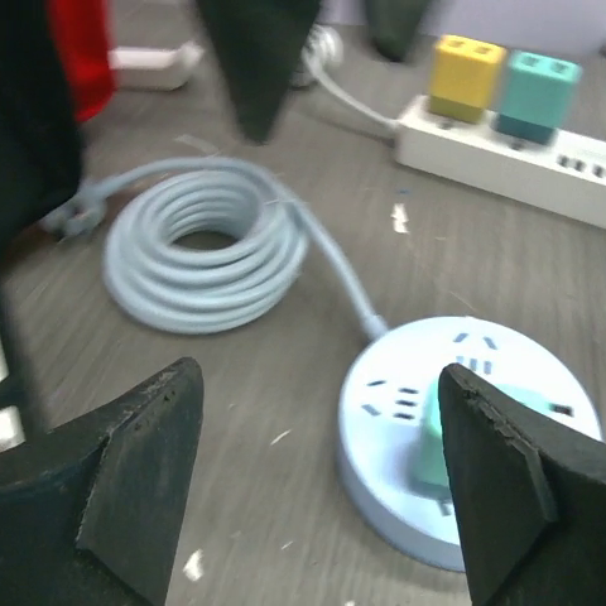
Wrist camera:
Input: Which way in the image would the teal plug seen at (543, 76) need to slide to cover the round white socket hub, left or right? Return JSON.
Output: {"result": "left"}
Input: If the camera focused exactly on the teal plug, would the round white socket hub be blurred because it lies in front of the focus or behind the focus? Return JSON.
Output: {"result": "in front of the focus"}
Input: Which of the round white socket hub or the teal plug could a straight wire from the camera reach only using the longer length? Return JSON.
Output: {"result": "the teal plug"}
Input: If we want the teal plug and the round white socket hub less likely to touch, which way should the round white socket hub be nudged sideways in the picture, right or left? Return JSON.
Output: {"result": "left"}
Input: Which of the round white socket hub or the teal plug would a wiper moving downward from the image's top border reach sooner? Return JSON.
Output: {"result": "the teal plug"}
